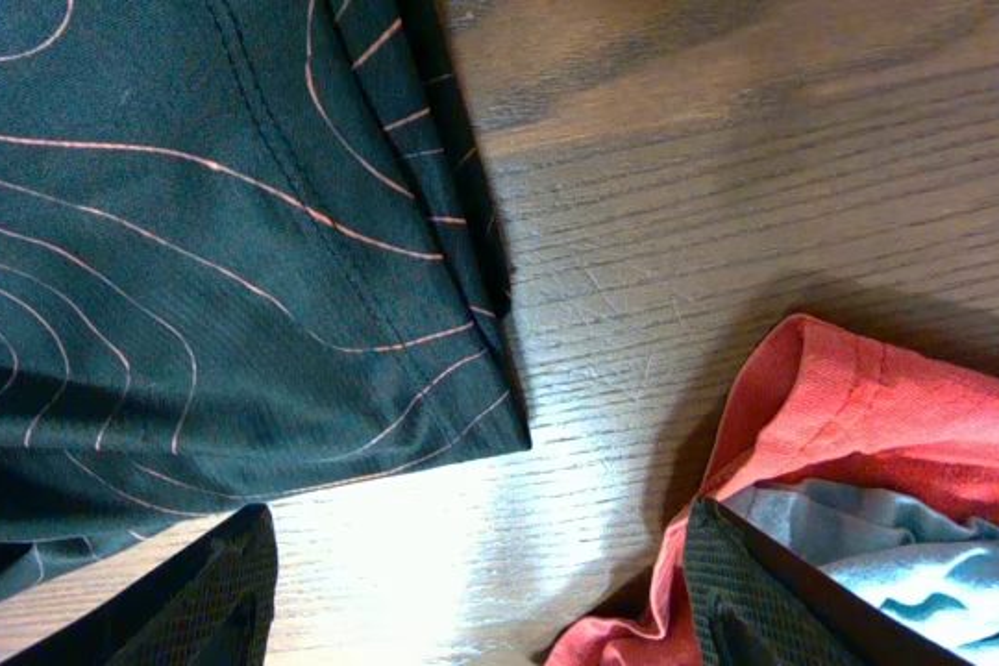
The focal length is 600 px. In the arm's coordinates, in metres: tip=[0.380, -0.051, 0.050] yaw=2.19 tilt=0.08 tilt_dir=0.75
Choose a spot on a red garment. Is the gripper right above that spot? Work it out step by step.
Red garment: at (853, 413)
Where the gripper would land: (474, 360)
Error right in the picture ≈ 0.086 m
Error up in the picture ≈ -0.006 m
Picture right, in the arm's axes = (cos(yaw), sin(yaw)) = (cos(2.19), sin(2.19)) = (-0.580, 0.814)
Picture up, in the arm's axes = (-sin(yaw), cos(yaw)) = (-0.814, -0.580)
Move = error right × picture right + error up × picture up = 0.086 × (-0.580, 0.814) + (-0.006) × (-0.814, -0.580) = (-0.045, 0.073) m
New position = tip + move = (0.380, -0.051) + (-0.045, 0.073) = (0.335, 0.022) m
Distance to move = √((-0.045)² + 0.073²) = 0.086 m
Lined up (within 0.02 m)? 0.086 ≥ 0.02, so no
